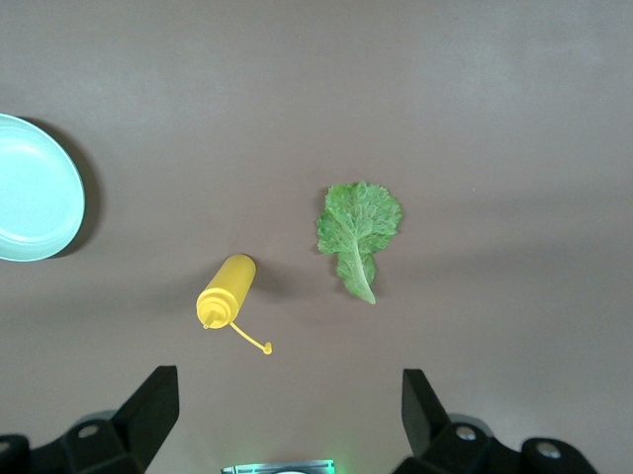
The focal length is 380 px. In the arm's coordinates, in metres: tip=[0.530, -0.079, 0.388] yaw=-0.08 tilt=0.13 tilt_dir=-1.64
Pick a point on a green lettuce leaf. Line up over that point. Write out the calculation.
Green lettuce leaf: pixel (361, 216)
Going straight down, the gripper lands at: (308, 213)
Gap right in the picture ~ 0.073 m
Gap up in the picture ~ -0.001 m
Picture right, in the arm's axes = (cos(yaw), sin(yaw)) = (cos(-0.08), sin(-0.08)) = (0.997, -0.080)
Picture up, in the arm's axes = (-sin(yaw), cos(yaw)) = (0.080, 0.997)
Move = gap right * picture right + gap up * picture up = 0.073 * (0.997, -0.080) + (-0.001) * (0.080, 0.997) = (0.073, -0.007) m
Target = tip + move = (0.530, -0.079) + (0.073, -0.007) = (0.603, -0.086) m
Distance to move = sqrt(0.073**2 + (-0.007)**2) = 0.073 m
Lined up to begin with (within 0.02 m)? 0.073 >= 0.02, so no
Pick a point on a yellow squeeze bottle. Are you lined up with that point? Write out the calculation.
Yellow squeeze bottle: pixel (219, 305)
Going straight down, the gripper lands at: (308, 213)
Gap right in the picture ~ -0.096 m
Gap up in the picture ~ -0.074 m
Picture right, in the arm's axes = (cos(yaw), sin(yaw)) = (cos(-0.08), sin(-0.08)) = (0.997, -0.080)
Picture up, in the arm's axes = (-sin(yaw), cos(yaw)) = (0.080, 0.997)
Move = gap right * picture right + gap up * picture up = -0.096 * (0.997, -0.080) + (-0.074) * (0.080, 0.997) = (-0.102, -0.066) m
Target = tip + move = (0.530, -0.079) + (-0.102, -0.066) = (0.428, -0.145) m
Distance to move = sqrt((-0.102)**2 + (-0.066)**2) = 0.121 m
Lined up (within 0.02 m)? 0.121 >= 0.02, so no
